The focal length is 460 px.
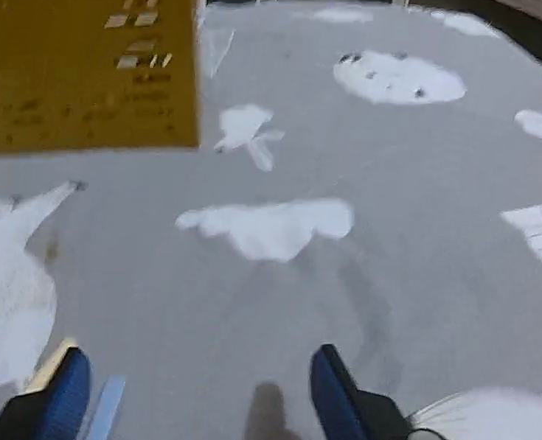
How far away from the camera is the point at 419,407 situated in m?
0.144

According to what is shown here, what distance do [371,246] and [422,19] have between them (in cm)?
37.6

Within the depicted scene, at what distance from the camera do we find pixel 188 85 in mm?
225

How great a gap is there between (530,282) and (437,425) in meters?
0.093

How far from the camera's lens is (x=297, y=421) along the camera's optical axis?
0.454 ft

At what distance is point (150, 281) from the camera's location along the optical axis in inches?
6.95

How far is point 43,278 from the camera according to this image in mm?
171

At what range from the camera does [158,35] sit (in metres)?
0.206

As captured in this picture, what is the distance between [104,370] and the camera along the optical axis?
0.145 m

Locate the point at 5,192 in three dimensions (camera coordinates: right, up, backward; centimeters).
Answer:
(-13.8, 1.5, -21.0)

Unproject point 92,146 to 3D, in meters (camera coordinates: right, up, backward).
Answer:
(-0.099, 0.042, -0.240)

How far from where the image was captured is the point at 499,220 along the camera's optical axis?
0.222 metres

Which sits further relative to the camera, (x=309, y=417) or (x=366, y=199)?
(x=366, y=199)

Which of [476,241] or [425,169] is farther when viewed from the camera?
[425,169]

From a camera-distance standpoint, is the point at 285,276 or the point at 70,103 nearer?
the point at 285,276

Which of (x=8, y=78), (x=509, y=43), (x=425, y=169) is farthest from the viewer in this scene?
(x=509, y=43)

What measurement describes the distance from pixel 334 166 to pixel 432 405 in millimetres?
138

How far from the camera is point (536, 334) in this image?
168mm

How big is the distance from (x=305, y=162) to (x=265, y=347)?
11.6 cm

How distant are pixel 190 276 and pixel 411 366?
0.094 meters

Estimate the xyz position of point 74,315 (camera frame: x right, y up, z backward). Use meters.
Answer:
(-0.074, -0.037, -0.160)

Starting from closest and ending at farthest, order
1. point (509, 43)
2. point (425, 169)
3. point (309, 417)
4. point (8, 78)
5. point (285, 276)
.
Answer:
point (309, 417) → point (285, 276) → point (8, 78) → point (425, 169) → point (509, 43)

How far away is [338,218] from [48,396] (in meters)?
0.157
